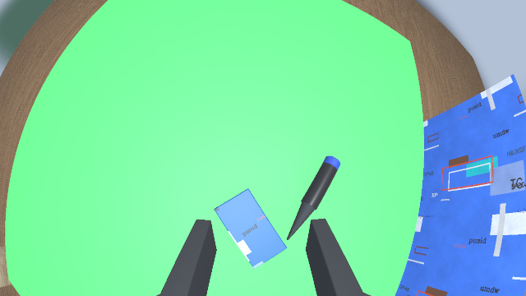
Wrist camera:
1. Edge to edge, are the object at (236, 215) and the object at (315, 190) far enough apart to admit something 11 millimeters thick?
no
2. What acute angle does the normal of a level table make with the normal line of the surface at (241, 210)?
0 deg
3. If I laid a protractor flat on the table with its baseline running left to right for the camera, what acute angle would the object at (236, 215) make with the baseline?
58 deg
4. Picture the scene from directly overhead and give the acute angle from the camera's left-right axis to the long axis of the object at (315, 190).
56 deg
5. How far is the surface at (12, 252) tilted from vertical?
90 deg
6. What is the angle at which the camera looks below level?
74 deg
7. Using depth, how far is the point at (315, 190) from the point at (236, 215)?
80 millimeters
